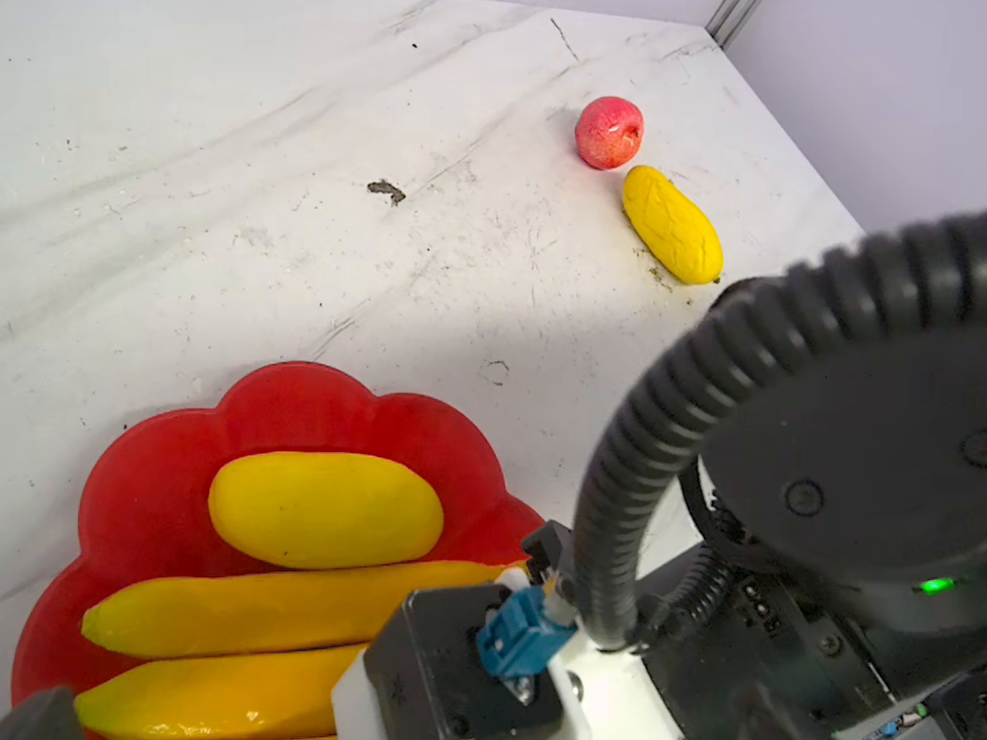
If the yellow mango were picked up and set down at the pink-red apple, which way would it have moved across the image: left or right?
=> right
Considering only the image's vertical axis, to reach the pink-red apple, which way does the yellow mango need to move?
=> up
When the pink-red apple is moved over to the yellow mango, does it end up farther from the camera or closer to it?
=> closer
